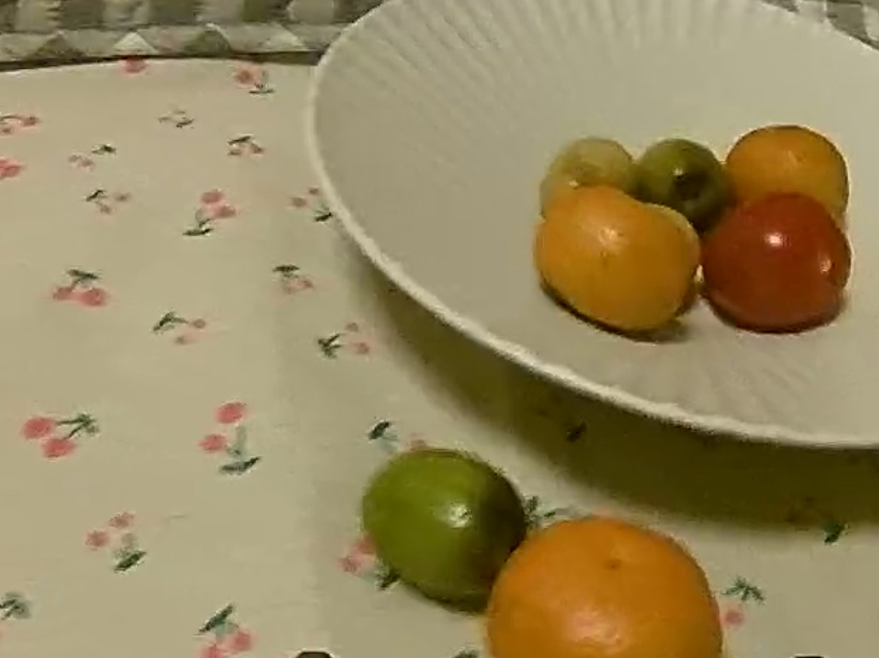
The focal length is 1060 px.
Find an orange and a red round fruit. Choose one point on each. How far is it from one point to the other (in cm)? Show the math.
Orange: at (605, 616), depth ≈ 17.1 cm
Red round fruit: at (777, 259), depth ≈ 25.1 cm
Offset across the image ≈ 8.5 cm
Depth offset = 25.1 − 17.1 = 8.0 cm
Straight-line distance = √(offset across the image² + depth offset²) = √(8.5² + 8.0²) = 11.7 cm
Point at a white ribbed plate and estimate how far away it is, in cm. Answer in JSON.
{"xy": [448, 100], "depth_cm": 27.9}
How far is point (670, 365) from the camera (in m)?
0.224
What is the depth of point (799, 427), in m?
0.200
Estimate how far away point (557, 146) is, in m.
0.298
